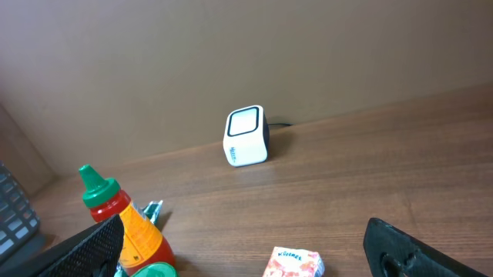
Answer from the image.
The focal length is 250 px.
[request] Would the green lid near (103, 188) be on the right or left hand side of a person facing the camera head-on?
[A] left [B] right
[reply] B
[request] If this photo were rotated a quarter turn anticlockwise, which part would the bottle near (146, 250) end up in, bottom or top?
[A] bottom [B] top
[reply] A
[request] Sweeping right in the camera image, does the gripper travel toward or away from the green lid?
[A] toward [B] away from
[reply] B
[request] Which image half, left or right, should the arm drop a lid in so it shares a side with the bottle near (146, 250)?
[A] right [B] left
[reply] B
